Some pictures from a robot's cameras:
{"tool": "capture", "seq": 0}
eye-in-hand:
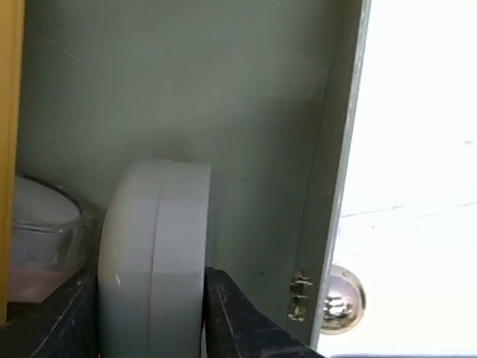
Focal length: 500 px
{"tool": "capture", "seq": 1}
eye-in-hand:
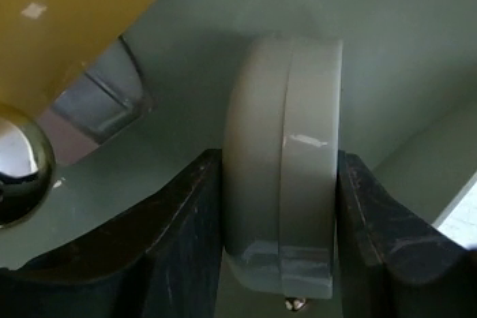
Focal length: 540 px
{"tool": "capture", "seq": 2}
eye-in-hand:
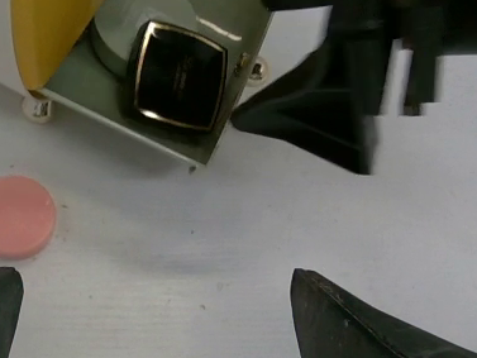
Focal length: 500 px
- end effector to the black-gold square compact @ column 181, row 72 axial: 0.206 metres
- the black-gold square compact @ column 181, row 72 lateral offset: right: 0.011 metres
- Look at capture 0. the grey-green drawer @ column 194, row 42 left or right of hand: right
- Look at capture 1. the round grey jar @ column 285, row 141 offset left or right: right: 0.002 metres
